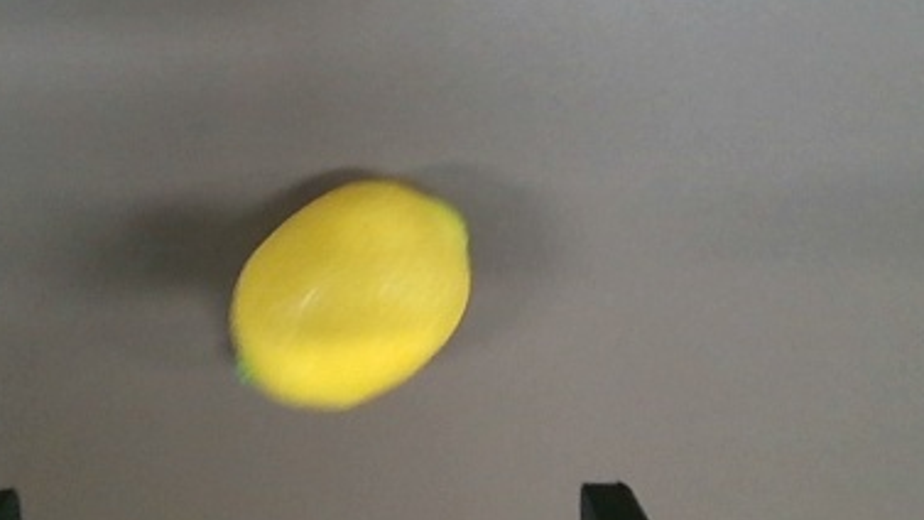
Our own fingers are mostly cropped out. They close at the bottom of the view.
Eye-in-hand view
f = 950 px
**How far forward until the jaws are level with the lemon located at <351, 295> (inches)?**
4.9

